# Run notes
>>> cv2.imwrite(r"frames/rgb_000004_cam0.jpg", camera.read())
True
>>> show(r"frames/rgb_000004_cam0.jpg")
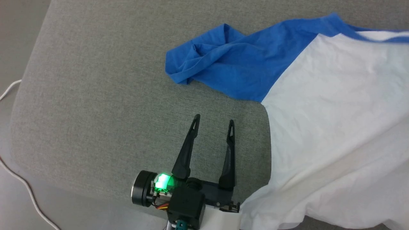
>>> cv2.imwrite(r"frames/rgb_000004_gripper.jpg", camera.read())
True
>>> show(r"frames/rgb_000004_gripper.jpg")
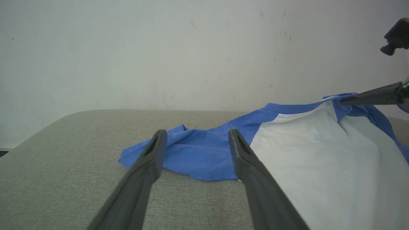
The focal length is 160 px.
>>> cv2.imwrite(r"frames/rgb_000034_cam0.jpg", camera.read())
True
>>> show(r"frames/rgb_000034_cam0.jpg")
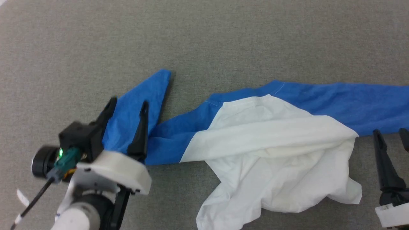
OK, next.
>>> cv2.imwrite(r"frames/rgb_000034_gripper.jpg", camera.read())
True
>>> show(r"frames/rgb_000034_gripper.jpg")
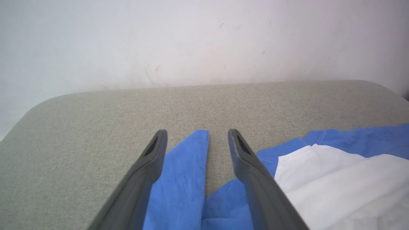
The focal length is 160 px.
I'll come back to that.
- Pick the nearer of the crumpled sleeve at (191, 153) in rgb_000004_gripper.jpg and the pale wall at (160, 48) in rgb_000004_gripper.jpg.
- the crumpled sleeve
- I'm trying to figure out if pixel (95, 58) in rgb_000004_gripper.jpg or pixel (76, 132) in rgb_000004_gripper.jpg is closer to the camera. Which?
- pixel (76, 132) in rgb_000004_gripper.jpg
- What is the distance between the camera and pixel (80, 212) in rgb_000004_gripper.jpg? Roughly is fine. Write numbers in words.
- nineteen centimetres
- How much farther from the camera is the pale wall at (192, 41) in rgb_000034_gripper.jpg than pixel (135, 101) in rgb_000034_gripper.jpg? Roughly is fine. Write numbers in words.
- nine centimetres
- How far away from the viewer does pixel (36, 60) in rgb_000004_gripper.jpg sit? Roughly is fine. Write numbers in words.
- fifty-four centimetres
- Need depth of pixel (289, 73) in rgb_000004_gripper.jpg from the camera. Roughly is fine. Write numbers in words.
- fifty-three centimetres
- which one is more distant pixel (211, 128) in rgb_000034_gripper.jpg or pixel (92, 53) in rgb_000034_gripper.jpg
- pixel (92, 53) in rgb_000034_gripper.jpg
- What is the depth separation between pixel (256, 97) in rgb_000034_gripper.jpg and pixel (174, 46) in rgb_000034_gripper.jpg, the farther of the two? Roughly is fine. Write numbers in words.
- seven centimetres
